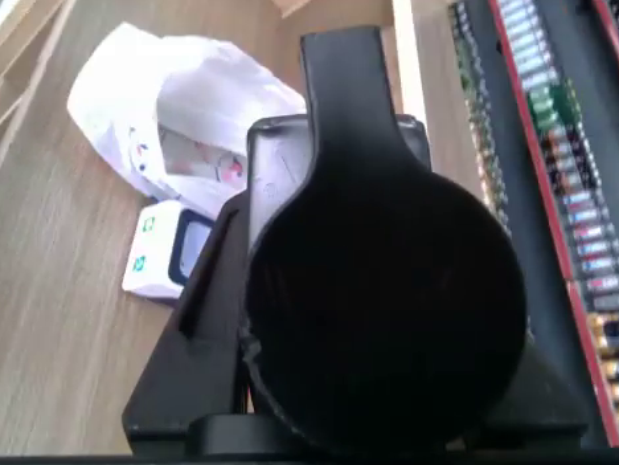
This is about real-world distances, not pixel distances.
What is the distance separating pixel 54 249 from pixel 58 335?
76mm

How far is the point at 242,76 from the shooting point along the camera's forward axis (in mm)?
583

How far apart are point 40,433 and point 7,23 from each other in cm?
89.0

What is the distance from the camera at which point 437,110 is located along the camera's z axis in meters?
0.548

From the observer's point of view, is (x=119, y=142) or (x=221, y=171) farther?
(x=221, y=171)

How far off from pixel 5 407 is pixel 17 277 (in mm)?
100

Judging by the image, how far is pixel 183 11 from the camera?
59.4 centimetres

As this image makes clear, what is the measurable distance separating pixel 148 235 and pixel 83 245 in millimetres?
60

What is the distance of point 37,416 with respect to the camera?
1.087 ft

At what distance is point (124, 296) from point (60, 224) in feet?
0.303

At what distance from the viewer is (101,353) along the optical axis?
0.388 m

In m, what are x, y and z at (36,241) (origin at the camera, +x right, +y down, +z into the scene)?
(-0.237, 0.008, 0.360)

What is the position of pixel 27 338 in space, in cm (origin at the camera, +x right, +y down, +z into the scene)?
(-23.0, 8.6, 33.7)

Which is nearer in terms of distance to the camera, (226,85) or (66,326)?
(66,326)

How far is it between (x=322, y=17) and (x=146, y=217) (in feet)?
1.881

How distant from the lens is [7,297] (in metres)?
0.331

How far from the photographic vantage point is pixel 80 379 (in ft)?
1.201

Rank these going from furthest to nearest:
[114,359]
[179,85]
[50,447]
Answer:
[179,85], [114,359], [50,447]

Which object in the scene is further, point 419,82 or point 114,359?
point 419,82

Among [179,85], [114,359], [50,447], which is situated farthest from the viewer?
[179,85]

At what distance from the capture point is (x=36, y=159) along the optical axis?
37.6 centimetres

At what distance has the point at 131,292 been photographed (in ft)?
1.406

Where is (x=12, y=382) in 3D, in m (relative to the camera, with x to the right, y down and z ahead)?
(-0.231, 0.117, 0.321)
